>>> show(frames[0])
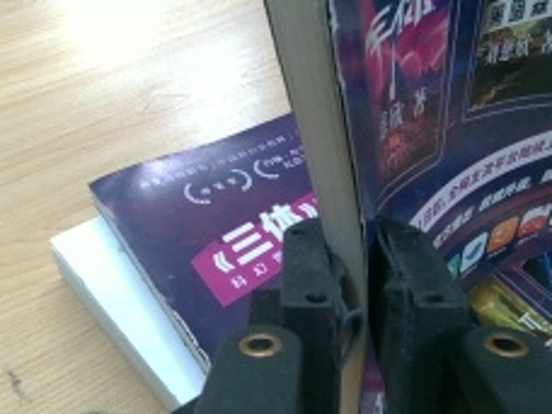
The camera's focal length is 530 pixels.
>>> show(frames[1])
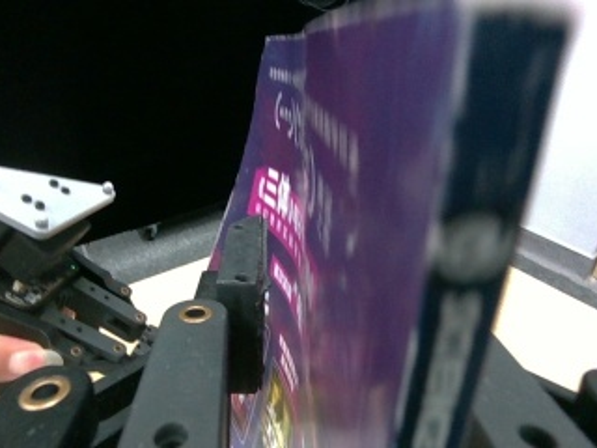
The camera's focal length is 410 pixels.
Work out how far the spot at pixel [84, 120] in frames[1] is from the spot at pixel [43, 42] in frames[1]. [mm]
222
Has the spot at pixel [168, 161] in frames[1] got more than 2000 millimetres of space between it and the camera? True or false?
false
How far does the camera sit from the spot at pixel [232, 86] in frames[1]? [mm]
1367
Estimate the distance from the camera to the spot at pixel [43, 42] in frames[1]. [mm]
959
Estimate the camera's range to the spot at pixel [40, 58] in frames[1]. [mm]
971
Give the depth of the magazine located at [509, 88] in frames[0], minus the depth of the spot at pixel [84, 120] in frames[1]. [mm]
-971
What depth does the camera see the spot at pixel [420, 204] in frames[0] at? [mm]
139
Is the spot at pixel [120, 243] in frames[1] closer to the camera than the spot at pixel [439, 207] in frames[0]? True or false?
false
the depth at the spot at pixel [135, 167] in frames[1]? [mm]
1280
